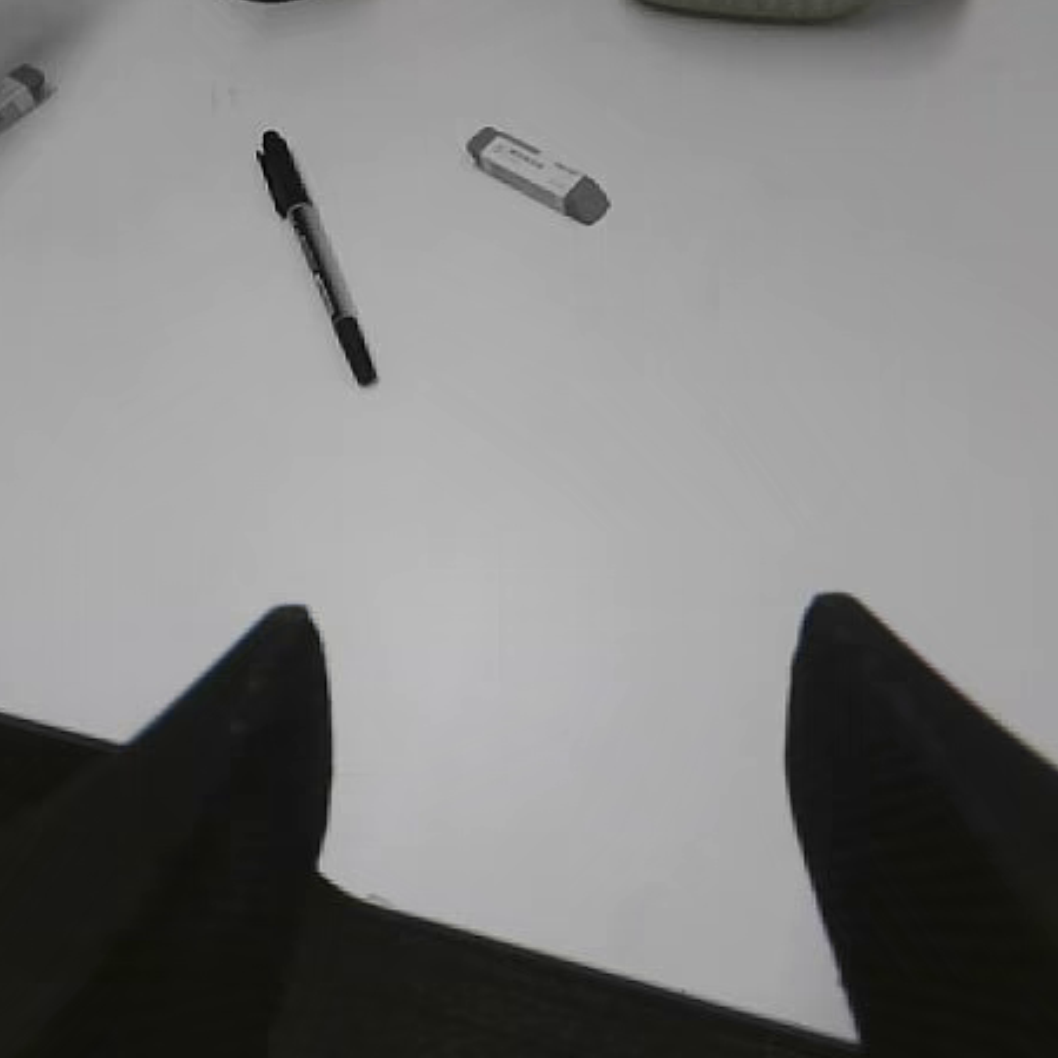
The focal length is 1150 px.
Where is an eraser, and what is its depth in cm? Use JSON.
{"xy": [537, 177], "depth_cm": 46.1}
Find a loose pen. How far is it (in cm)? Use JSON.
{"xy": [320, 252], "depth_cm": 44.9}
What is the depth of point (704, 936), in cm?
31.7
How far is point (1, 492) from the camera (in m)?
0.41
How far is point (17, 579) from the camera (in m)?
0.39
